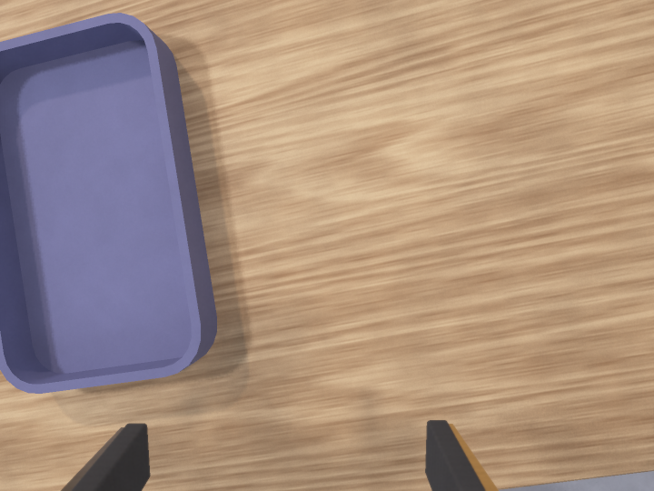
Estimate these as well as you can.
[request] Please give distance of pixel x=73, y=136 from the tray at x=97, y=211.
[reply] Estimated: 5.6 cm.
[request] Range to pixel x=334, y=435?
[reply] It's about 27.0 cm away.
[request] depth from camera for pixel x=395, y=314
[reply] 26.4 cm.
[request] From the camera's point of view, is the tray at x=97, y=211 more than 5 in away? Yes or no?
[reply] yes
